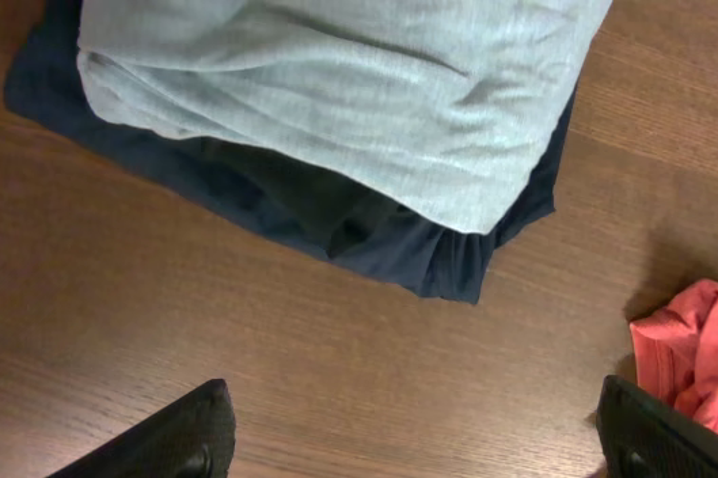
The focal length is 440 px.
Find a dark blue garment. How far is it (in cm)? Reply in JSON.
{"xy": [420, 255], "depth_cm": 25.1}
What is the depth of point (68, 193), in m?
0.267
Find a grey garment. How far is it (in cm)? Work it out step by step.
Location: (407, 93)
Opposite edges: (101, 116), (557, 116)
Span in pixels = 557 - 101 = 456 px
Physical span ≈ 20.7 cm
Distance from the camera = focal length * physical span / span in pixels = 440 * 20.7 / 456 = 20.0 cm
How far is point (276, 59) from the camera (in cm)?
17.5
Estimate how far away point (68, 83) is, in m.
0.214
